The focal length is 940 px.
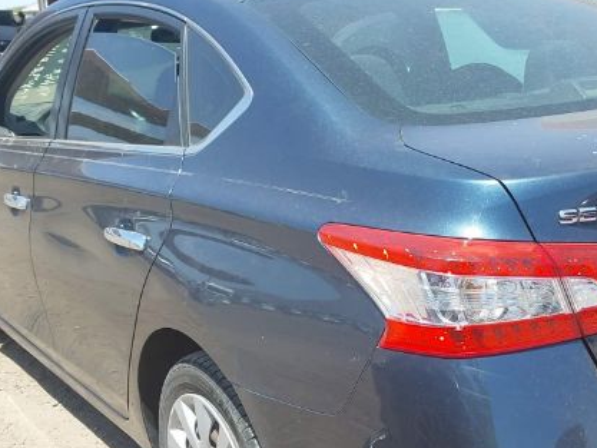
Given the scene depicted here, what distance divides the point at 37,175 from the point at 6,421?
1.23 metres

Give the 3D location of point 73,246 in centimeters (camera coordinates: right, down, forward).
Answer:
(-73, 8, 318)

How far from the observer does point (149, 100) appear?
2933 millimetres

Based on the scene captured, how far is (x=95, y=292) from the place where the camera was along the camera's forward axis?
120 inches

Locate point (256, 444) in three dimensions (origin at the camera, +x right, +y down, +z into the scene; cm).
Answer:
(-10, 55, 232)

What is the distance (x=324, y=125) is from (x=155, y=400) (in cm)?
118

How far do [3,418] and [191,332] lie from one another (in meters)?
2.02

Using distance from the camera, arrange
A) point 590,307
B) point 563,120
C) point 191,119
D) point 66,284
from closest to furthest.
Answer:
1. point 590,307
2. point 563,120
3. point 191,119
4. point 66,284

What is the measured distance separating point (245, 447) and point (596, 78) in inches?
54.8

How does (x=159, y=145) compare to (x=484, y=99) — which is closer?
(x=484, y=99)

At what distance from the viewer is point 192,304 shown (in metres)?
2.45

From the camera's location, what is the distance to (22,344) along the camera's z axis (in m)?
4.07

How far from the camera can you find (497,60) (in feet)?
8.58

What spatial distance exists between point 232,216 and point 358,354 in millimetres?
569

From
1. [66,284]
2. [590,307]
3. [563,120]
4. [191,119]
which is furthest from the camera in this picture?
[66,284]

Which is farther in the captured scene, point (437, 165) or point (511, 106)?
point (511, 106)

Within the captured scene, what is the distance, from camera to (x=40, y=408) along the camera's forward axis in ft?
13.9

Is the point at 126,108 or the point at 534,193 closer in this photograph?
the point at 534,193

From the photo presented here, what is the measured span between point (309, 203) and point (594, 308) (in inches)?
26.5

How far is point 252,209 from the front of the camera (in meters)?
2.26

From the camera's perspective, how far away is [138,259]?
2.73 metres

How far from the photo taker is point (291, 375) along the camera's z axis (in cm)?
210

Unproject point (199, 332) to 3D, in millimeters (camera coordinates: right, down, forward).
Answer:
(-251, 280, 2431)
